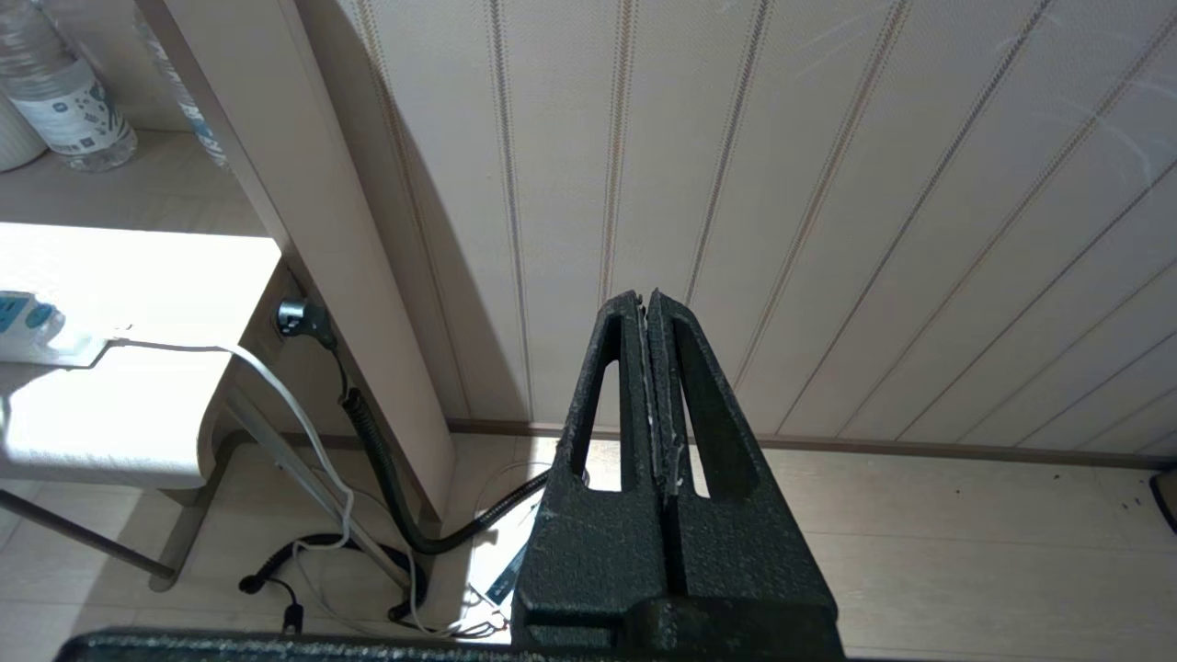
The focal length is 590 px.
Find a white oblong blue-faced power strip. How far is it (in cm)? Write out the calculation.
Position in the image: (42, 336)
Opposite edges: (49, 365), (54, 306)
Apparent size = √((54 - 49)² + (365 - 306)²) = 59 px
Real size ≈ 4.6 cm
Depth = focal length × real size / apparent size = 590 × 4.6 / 59 = 46.0 cm
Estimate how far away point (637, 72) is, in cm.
59.5
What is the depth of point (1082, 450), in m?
1.172
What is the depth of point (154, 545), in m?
1.117
